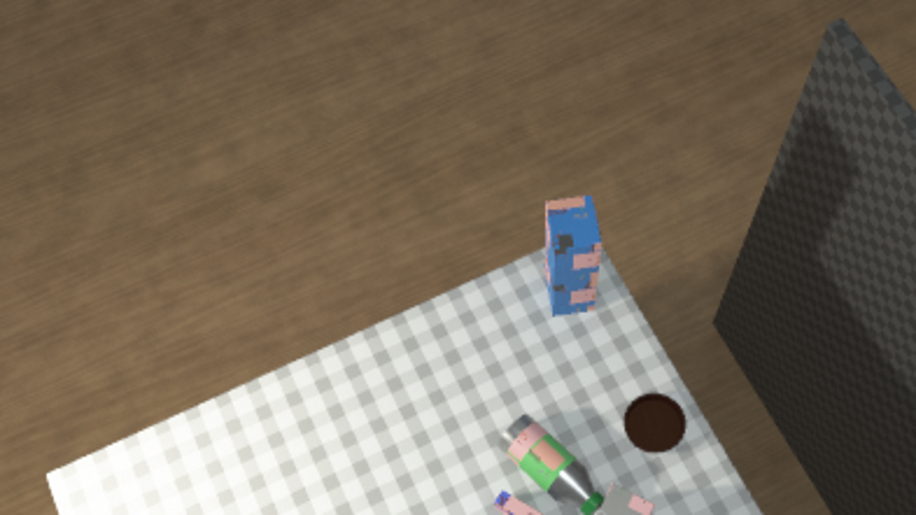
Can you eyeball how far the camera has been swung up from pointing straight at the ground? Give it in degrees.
27°.
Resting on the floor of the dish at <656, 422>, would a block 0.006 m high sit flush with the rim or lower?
Yep.
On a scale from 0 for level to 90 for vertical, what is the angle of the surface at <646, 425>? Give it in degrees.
0°.
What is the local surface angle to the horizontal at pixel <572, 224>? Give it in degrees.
0°.
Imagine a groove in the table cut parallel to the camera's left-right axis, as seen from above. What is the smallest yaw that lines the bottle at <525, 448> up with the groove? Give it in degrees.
46°.
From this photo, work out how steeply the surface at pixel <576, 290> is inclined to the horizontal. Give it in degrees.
90°.
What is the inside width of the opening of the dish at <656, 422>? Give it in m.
0.069 m.
